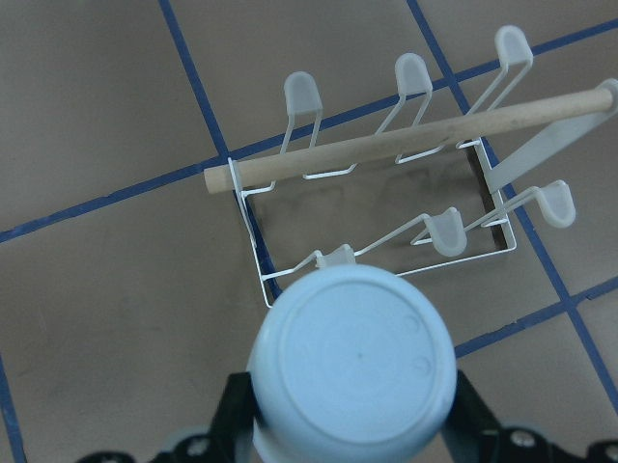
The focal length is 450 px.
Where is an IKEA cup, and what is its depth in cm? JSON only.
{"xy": [353, 367], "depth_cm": 13.1}
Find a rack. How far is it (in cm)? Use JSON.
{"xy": [303, 95], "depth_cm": 26.5}
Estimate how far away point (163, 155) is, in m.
0.415
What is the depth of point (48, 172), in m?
0.407
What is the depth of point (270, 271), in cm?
39.6
